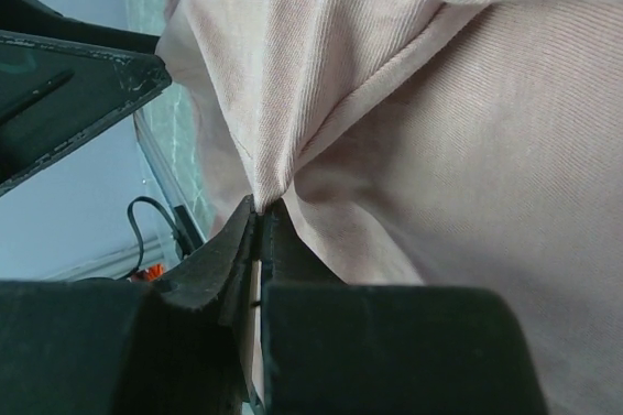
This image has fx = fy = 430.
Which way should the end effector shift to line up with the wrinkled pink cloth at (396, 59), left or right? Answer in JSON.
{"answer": "right"}
